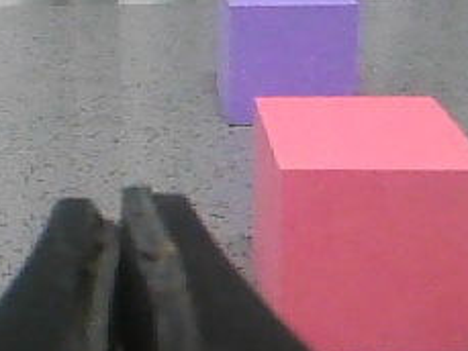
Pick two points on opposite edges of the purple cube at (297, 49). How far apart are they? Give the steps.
Actual span ≈ 6.4 cm
Edges: (219, 49), (356, 49)
Span in the image = 356 − 219 = 137 px
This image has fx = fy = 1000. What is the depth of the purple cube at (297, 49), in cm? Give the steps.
Distance from the camera = focal length × actual span ÷ span in the image = 1000 × 6.4 ÷ 137 = 46.7 cm
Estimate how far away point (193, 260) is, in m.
0.10
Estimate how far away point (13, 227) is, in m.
0.38
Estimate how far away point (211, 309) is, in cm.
8.9
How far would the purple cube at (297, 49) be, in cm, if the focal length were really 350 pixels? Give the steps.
Distance from the camera = focal length × actual span ÷ span in the image = 350 × 6.4 ÷ 137 = 16.4 cm
